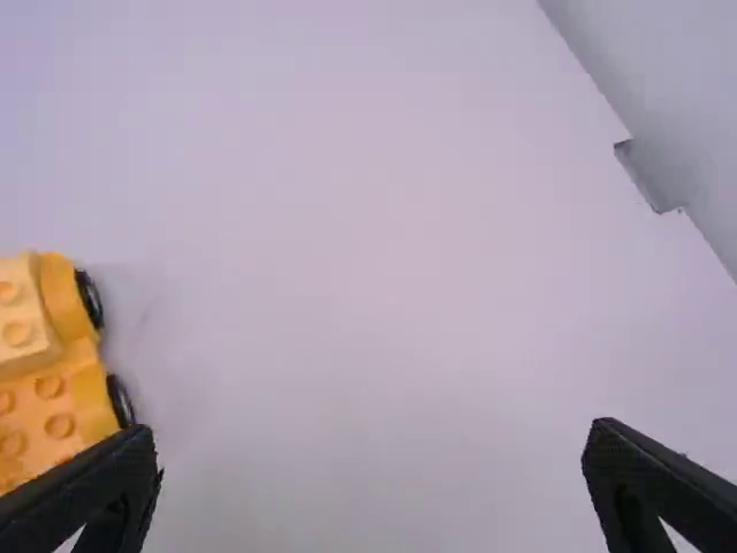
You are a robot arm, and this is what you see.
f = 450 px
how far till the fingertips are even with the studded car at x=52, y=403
5.9 centimeters

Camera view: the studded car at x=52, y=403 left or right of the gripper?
Left

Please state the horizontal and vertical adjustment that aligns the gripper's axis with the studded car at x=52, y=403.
11.9 centimeters left, 4.1 centimeters down

